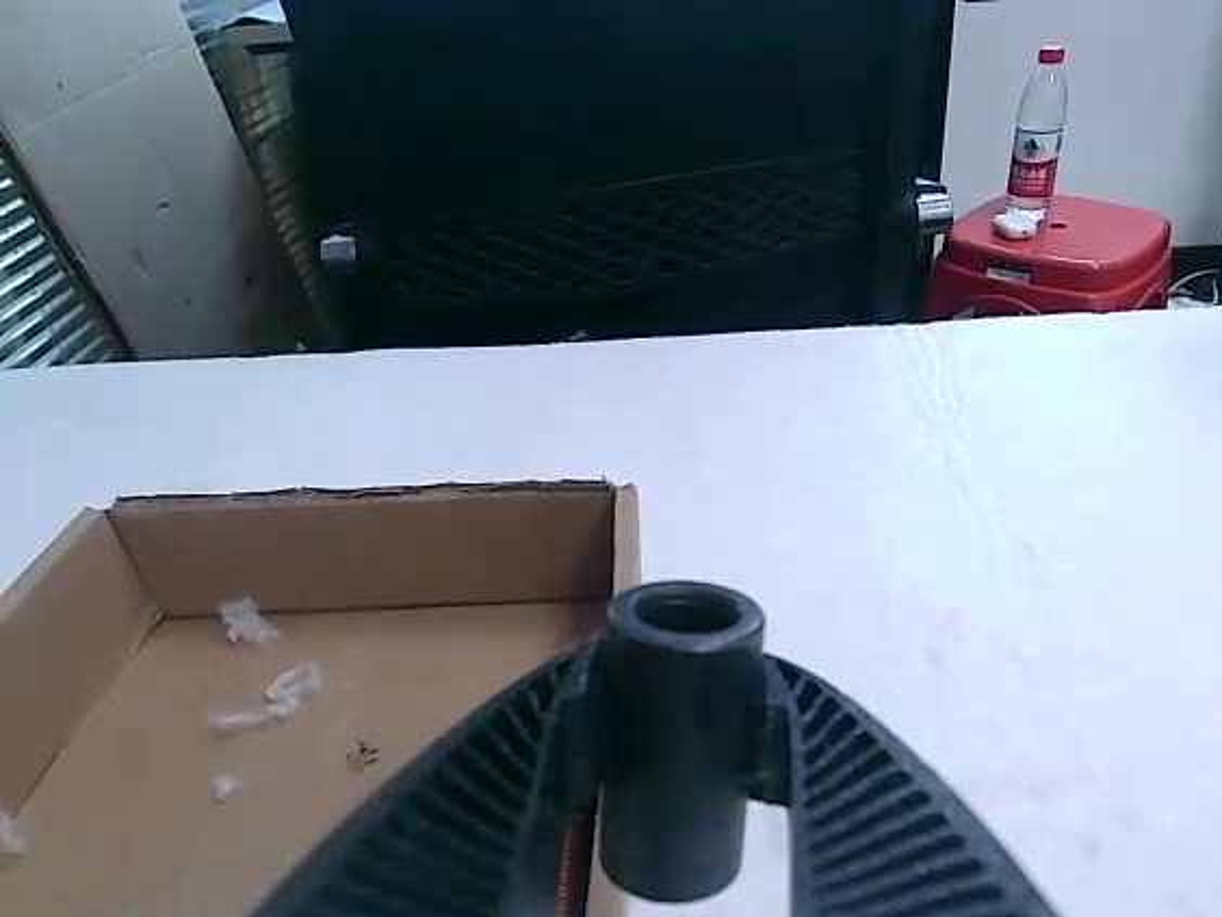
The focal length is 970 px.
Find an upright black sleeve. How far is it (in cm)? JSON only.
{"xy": [683, 727], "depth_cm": 12.2}
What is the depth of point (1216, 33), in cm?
182.0
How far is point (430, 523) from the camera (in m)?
0.305
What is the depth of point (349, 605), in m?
0.317
